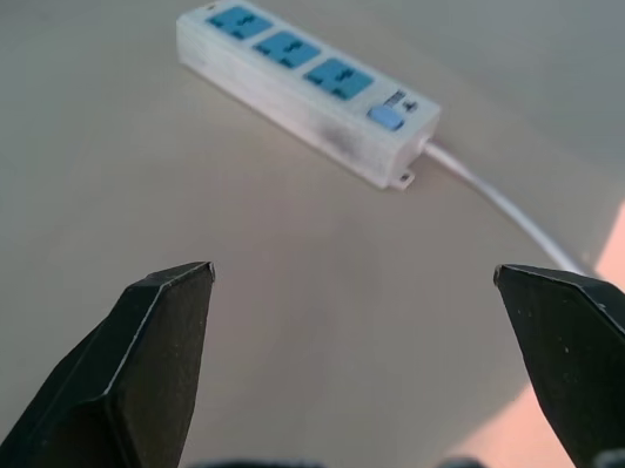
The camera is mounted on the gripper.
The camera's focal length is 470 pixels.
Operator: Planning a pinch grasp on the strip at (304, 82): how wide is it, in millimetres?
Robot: 62 mm
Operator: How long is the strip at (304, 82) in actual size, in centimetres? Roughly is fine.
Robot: 18 cm
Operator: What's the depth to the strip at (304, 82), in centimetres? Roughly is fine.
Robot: 28 cm
